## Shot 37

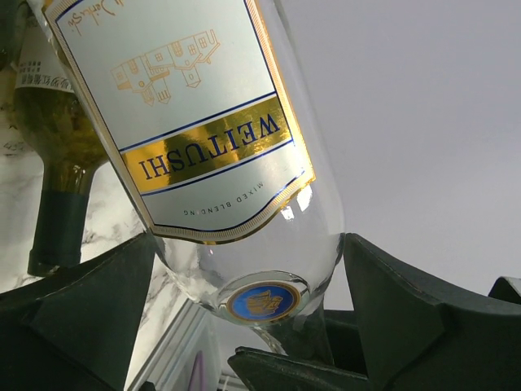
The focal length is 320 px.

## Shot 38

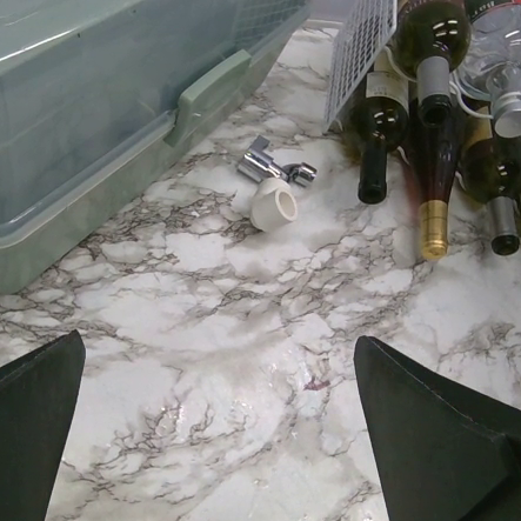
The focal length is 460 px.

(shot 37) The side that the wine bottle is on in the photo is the left.
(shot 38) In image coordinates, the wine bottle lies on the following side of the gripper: right.
